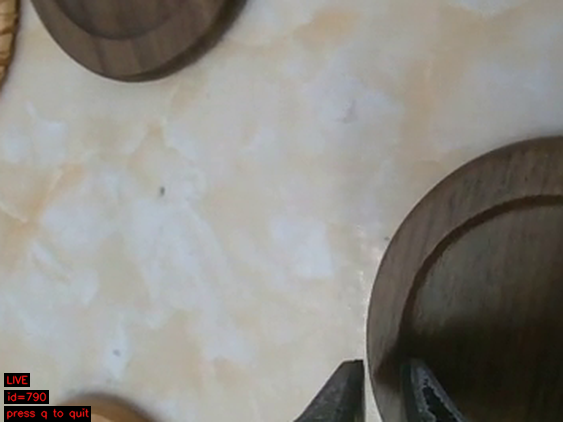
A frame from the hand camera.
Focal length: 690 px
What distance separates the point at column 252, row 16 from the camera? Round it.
17 centimeters.

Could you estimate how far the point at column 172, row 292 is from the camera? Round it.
20 centimeters.

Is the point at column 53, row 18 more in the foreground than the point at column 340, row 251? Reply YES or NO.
NO.

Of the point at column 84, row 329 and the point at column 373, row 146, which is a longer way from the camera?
The point at column 84, row 329.

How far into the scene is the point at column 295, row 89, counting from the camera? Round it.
17 centimeters.

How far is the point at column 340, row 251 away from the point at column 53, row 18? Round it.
11 centimeters.

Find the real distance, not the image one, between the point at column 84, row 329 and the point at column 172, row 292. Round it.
4 centimeters.

